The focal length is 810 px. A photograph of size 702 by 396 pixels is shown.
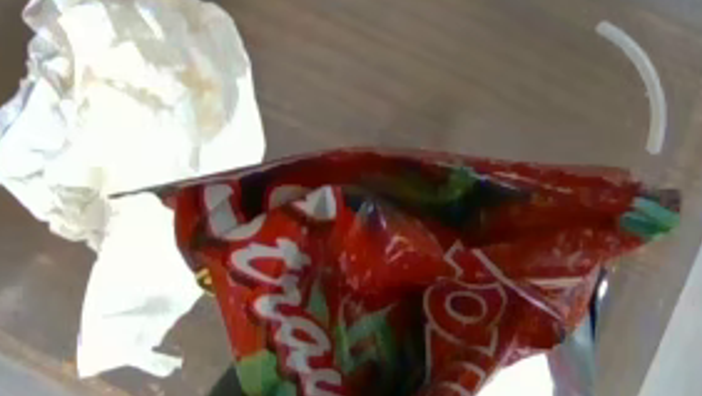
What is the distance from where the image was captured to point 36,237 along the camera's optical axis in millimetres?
235

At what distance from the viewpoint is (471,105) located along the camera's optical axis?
224 millimetres

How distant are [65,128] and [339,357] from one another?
0.132 meters

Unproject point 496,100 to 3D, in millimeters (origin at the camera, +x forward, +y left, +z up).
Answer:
(224, -40, 27)

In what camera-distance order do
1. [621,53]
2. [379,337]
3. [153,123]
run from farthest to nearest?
[621,53], [153,123], [379,337]

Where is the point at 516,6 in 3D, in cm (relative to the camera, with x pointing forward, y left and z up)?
(22.1, -4.6, 5.3)

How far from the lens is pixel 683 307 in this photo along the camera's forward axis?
215mm

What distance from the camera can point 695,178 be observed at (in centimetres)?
22.0

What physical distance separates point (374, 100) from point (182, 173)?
0.060 m

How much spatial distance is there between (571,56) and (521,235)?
0.438 ft

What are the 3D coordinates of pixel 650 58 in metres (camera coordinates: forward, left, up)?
(0.220, -0.083, 0.039)

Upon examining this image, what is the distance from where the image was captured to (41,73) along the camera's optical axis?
20.0 centimetres

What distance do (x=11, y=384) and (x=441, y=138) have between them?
14.2cm

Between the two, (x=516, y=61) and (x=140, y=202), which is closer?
(x=140, y=202)

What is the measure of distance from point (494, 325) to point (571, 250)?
1.6cm

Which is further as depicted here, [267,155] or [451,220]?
[267,155]

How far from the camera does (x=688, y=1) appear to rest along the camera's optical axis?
21.3 cm

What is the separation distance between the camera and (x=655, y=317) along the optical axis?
221 mm

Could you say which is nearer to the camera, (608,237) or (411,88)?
(608,237)

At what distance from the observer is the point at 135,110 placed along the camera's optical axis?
0.605 ft

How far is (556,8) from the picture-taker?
0.724ft

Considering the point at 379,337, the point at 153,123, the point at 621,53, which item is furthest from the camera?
the point at 621,53

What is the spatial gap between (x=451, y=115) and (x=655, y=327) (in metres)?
0.078
